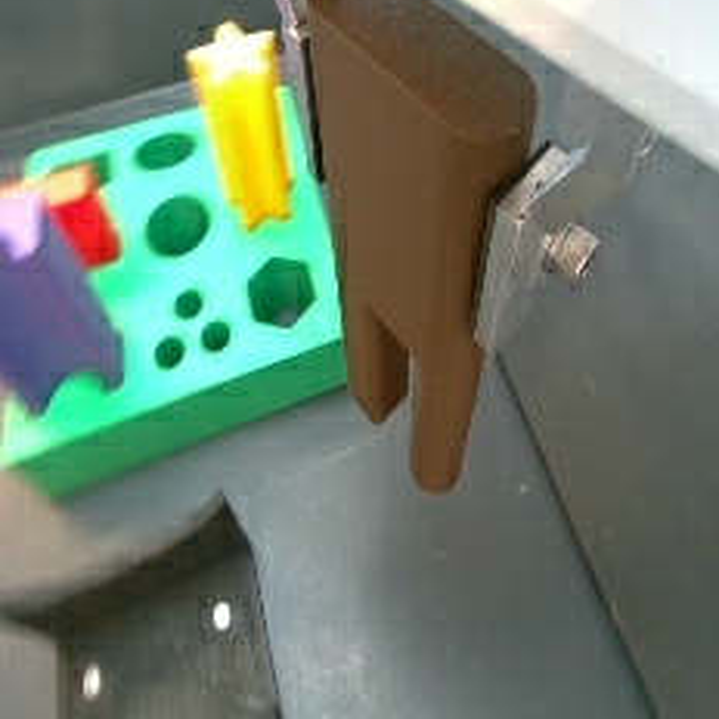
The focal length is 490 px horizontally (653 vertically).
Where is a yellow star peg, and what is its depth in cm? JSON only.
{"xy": [237, 79], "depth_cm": 30.9}
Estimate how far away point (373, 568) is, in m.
0.321
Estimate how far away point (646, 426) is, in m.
0.302
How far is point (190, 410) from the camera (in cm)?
33.0
